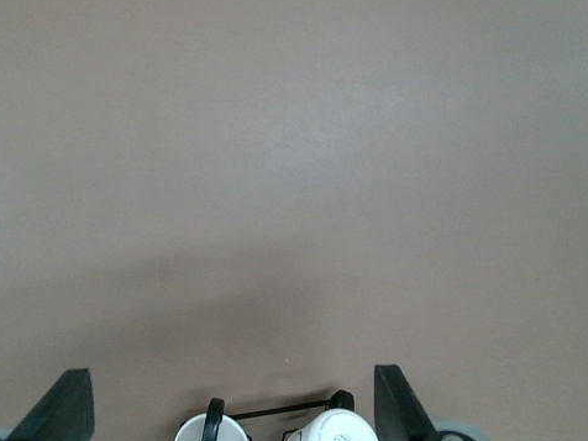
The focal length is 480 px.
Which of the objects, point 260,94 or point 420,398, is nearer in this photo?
point 260,94

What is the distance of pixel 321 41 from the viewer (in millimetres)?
622

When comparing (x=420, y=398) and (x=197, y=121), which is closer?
(x=197, y=121)

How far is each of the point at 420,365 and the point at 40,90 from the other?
2.070 feet

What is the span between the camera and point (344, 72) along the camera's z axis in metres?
0.628

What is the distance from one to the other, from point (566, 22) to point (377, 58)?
0.257 m

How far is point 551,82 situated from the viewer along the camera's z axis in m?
0.647

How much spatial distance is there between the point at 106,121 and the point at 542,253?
0.613 meters

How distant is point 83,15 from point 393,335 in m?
0.595

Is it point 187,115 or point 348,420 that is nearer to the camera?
point 348,420

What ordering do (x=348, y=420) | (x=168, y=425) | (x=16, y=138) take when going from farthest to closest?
(x=168, y=425)
(x=16, y=138)
(x=348, y=420)

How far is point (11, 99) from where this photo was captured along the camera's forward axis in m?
0.602

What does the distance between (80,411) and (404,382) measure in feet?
0.311

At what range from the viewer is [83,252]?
627mm

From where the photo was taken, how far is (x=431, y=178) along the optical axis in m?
0.649

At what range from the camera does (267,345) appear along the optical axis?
65.6 cm

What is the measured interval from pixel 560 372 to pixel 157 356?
55.4 cm

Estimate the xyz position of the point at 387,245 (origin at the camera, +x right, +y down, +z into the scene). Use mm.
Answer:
(124, 33, 653)

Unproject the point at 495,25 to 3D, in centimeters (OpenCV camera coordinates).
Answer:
(26.7, -25.9, 63.5)

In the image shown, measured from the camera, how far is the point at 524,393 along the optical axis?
2.249 ft

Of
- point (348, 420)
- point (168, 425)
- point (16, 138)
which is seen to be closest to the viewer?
point (348, 420)

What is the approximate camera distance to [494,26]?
63.5 centimetres

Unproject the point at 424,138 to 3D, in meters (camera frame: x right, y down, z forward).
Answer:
(0.173, -0.109, 0.643)
